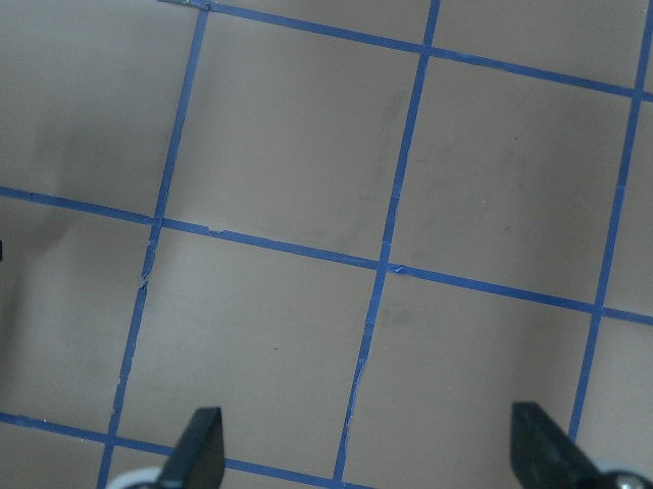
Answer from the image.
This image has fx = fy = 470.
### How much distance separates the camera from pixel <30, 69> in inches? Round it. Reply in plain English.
Roughly 20 in.

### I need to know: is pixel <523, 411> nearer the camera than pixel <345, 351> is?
yep

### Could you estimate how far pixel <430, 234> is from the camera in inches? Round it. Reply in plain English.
I'd estimate 20 in.

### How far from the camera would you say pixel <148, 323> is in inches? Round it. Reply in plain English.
The depth is 20 in.

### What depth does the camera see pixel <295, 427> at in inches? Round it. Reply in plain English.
About 20 in from the camera.

